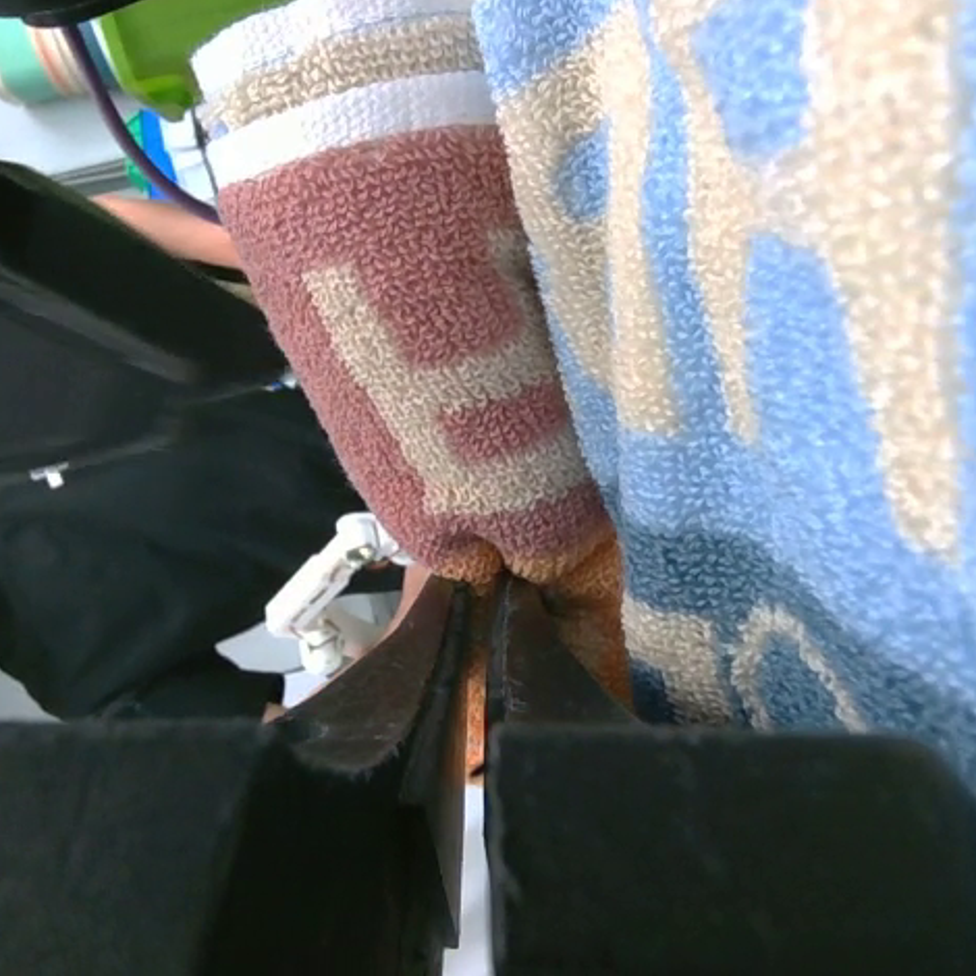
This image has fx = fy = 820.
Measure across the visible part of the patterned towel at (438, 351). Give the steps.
Actual size ≈ 3.7 cm
Opposite edges: (305, 388), (542, 324)
Apparent size = √((542 − 305)² + (388 − 324)²) = 245 px
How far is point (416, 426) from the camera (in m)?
0.120
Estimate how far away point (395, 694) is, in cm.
8.5
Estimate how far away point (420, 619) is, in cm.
11.1
